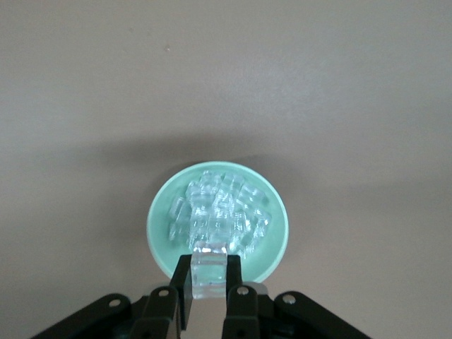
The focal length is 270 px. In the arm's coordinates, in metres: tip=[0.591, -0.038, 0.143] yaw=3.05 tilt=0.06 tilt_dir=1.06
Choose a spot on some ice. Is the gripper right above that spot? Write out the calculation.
Ice: pixel (220, 205)
Going straight down, the gripper lands at: (209, 270)
Offset right in the image ≈ 0.002 m
Offset up in the image ≈ 0.002 m
Image right, in the arm's axes = (cos(yaw), sin(yaw)) = (cos(3.05), sin(3.05)) = (-0.996, 0.091)
Image up, in the arm's axes = (-sin(yaw), cos(yaw)) = (-0.091, -0.996)
Move = offset right · image right + offset up · image up = 0.002 · (-0.996, 0.091) + 0.002 · (-0.091, -0.996) = (-0.002, -0.002) m
Goal = tip + move = (0.591, -0.038) + (-0.002, -0.002) = (0.589, -0.040) m
Distance to move = √((-0.002)² + (-0.002)²) = 0.003 m
Lined up (within 0.02 m)? 0.003 < 0.02, so yes
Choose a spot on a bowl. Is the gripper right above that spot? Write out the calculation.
Bowl: pixel (274, 240)
Going straight down, the gripper lands at: (209, 270)
Offset right in the image ≈ 0.056 m
Offset up in the image ≈ -0.030 m, after correcting for the viewing angle (in raw pixels, the point is above the landing spot)
Image right, in the arm's axes = (cos(yaw), sin(yaw)) = (cos(3.05), sin(3.05)) = (-0.996, 0.091)
Image up, in the arm's axes = (-sin(yaw), cos(yaw)) = (-0.091, -0.996)
Move = offset right · image right + offset up · image up = 0.056 · (-0.996, 0.091) + (-0.030) · (-0.091, -0.996) = (-0.053, 0.035) m
Goal = tip + move = (0.591, -0.038) + (-0.053, 0.035) = (0.538, -0.003) m
Distance to move = √((-0.053)² + 0.035²) = 0.064 m
Lined up (within 0.02 m)? 0.064 ≥ 0.02, so no
